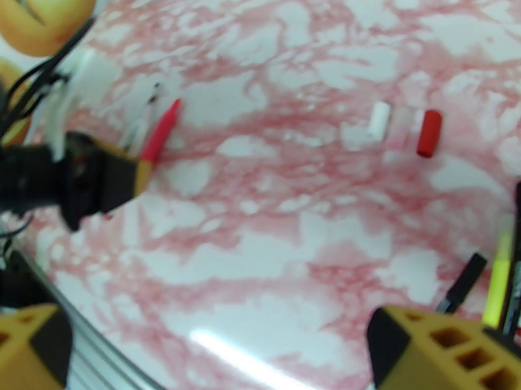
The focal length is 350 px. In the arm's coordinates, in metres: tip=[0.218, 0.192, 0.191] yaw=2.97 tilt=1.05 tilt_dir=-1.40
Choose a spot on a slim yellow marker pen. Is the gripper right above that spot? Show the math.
Slim yellow marker pen: pixel (504, 246)
Where the gripper would land: (348, 324)
Error right in the picture ≈ 0.135 m
Error up in the picture ≈ 0.030 m
Picture right, in the arm's axes = (cos(yaw), sin(yaw)) = (cos(2.97), sin(2.97)) = (-0.985, 0.171)
Picture up, in the arm's axes = (-sin(yaw), cos(yaw)) = (-0.171, -0.985)
Move = error right × picture right + error up × picture up = 0.135 × (-0.985, 0.171) + 0.030 × (-0.171, -0.985) = (-0.138, -0.006) m
Target = tip + move = (0.218, 0.192) + (-0.138, -0.006) = (0.080, 0.186) m
Length of the move = √((-0.138)² + (-0.006)²) = 0.138 m
Lined up (within 0.02 m)? 0.138 ≥ 0.02, so no
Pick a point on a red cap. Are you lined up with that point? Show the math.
Red cap: pixel (433, 118)
Where the gripper would land: (348, 324)
Error right in the picture ≈ 0.100 m
Error up in the picture ≈ 0.146 m
Picture right, in the arm's axes = (cos(yaw), sin(yaw)) = (cos(2.97), sin(2.97)) = (-0.985, 0.171)
Picture up, in the arm's axes = (-sin(yaw), cos(yaw)) = (-0.171, -0.985)
Move = error right × picture right + error up × picture up = 0.100 × (-0.985, 0.171) + 0.146 × (-0.171, -0.985) = (-0.123, -0.127) m
Target = tip + move = (0.218, 0.192) + (-0.123, -0.127) = (0.095, 0.065) m
Length of the move = √((-0.123)² + (-0.127)²) = 0.177 m
Lined up (within 0.02 m)? 0.177 ≥ 0.02, so no
